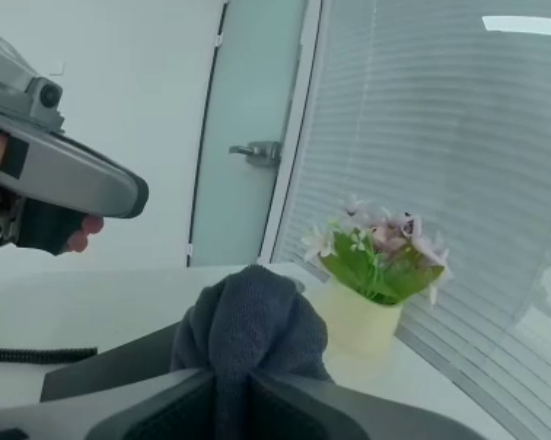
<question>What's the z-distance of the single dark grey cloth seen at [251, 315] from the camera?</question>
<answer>Roughly 10.7 cm.</answer>
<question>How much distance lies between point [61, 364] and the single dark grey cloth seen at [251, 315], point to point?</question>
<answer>Estimated: 19.8 cm.</answer>
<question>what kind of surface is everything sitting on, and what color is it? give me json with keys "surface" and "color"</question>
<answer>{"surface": "table", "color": "white"}</answer>
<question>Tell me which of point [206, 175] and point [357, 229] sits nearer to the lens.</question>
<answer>Should be point [357, 229].</answer>
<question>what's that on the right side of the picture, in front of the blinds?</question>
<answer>a pale yellow pot of flowers</answer>
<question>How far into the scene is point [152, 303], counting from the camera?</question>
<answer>Approximately 24.9 cm.</answer>
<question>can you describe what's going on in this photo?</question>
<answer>a gripper at the bottom of the view is at a dark grey cloth over a white table. there's a pale yellow pot of pink and white flowers to the right, with blinds behind it and a frosted door in the background. on the left, a hand is holding another grey and black device.</answer>
